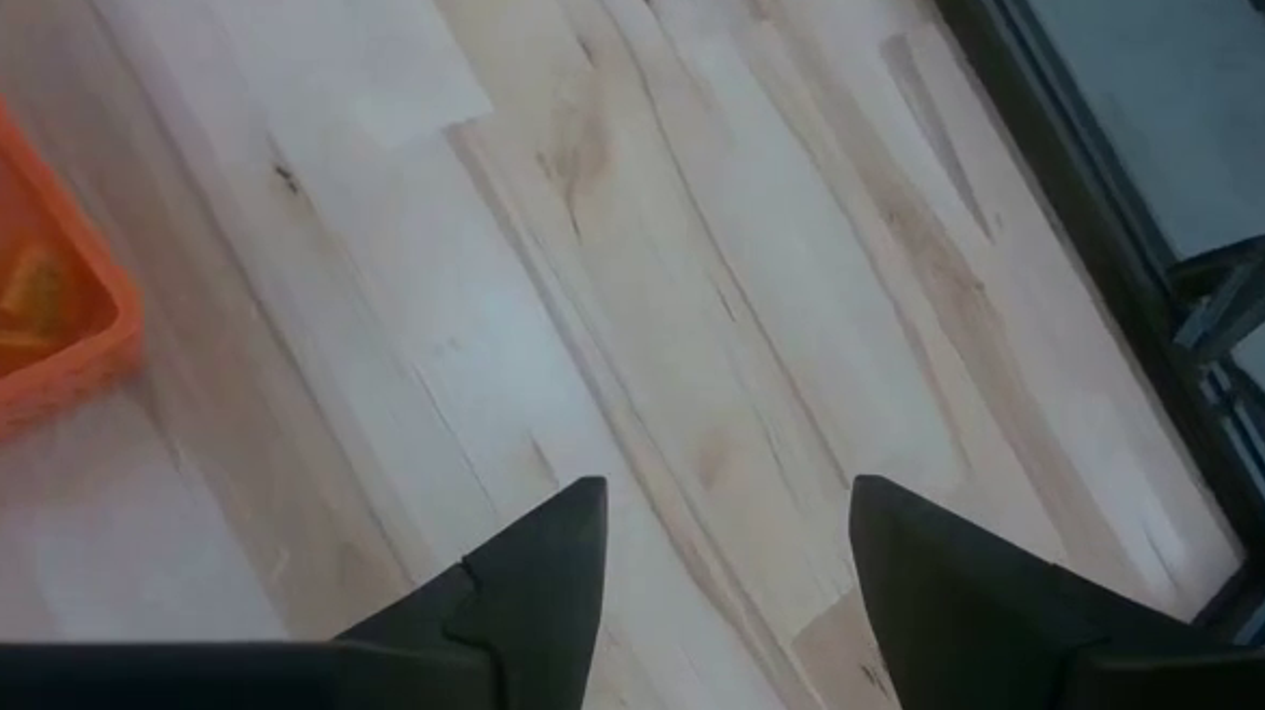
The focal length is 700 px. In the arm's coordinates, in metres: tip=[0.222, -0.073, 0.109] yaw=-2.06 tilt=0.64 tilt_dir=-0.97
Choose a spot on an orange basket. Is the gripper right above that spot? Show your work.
Orange basket: at (55, 309)
Going straight down, the gripper lands at: (569, 511)
Offset right in the image ≈ -0.125 m
Offset up in the image ≈ 0.041 m
Image right, in the arm's axes = (cos(yaw), sin(yaw)) = (cos(-2.06), sin(-2.06)) = (-0.470, -0.883)
Image up, in the arm's axes = (-sin(yaw), cos(yaw)) = (0.883, -0.470)
Move = offset right × image right + offset up × image up = -0.125 × (-0.470, -0.883) + 0.041 × (0.883, -0.470) = (0.095, 0.091) m
New position = tip + move = (0.222, -0.073) + (0.095, 0.091) = (0.317, 0.018) m
Distance to move = √(0.095² + 0.091²) = 0.132 m
Lined up (within 0.02 m)? 0.132 ≥ 0.02, so no
